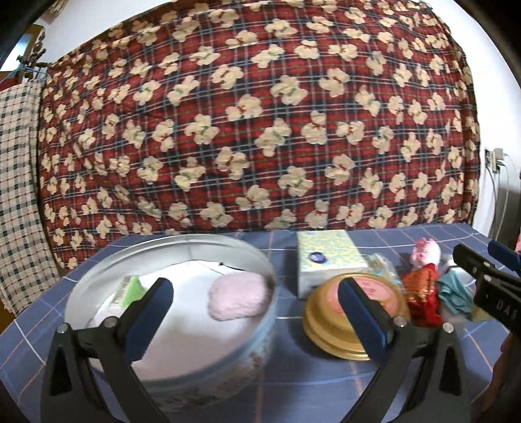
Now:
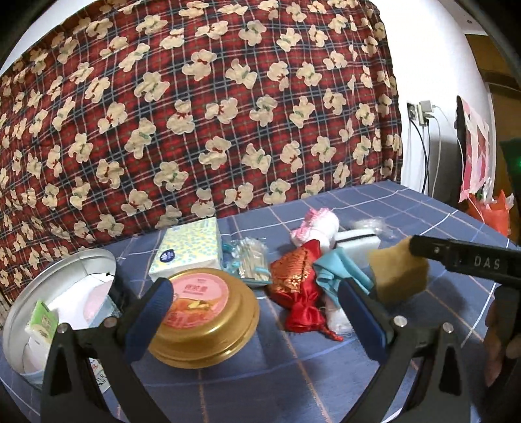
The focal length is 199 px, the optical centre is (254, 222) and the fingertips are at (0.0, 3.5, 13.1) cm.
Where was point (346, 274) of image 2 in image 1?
[458, 291]
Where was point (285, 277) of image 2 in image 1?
[417, 289]
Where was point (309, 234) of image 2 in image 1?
[426, 258]
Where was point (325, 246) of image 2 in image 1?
[437, 270]
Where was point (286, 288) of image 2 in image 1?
[418, 298]
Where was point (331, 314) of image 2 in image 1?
[447, 320]
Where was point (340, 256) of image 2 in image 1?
[454, 277]
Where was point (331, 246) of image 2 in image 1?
[443, 270]
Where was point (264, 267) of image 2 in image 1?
[399, 280]
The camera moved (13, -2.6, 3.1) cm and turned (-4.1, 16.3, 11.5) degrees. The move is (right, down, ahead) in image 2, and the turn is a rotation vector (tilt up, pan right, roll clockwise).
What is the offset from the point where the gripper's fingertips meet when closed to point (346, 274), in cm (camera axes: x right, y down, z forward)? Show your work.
Match in image 1: (458, 291)
Lens distortion: too large to triangulate
Depth by eye ~ 18.2 cm
Right of the camera ~ 9.2 cm
Down from the camera ~ 5.2 cm
Offset = (right, down, depth) - fingertips = (9.2, 5.2, 18.2) - (0.0, 3.5, 13.1) = (9.2, 1.7, 5.1) cm
Between the fingers? no
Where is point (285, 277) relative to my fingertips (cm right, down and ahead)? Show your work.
Match in image 1: (417, 289)
Lens distortion: too large to triangulate
Depth by eye ~ 21.0 cm
Right of the camera ~ 3.3 cm
Down from the camera ~ 6.0 cm
Offset = (right, down, depth) - fingertips = (3.3, 6.0, 21.0) - (0.0, 3.5, 13.1) = (3.3, 2.5, 7.9) cm
Between the fingers? no
